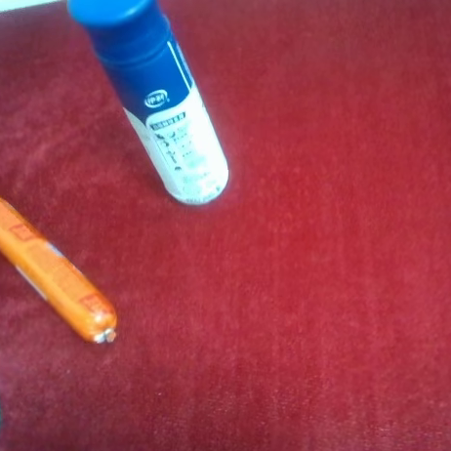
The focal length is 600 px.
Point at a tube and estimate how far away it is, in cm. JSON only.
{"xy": [44, 266], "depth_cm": 42.5}
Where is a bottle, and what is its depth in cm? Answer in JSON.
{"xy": [158, 100], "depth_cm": 37.1}
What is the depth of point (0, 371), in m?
0.42
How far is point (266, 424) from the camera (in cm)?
37.3
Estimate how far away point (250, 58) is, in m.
0.54
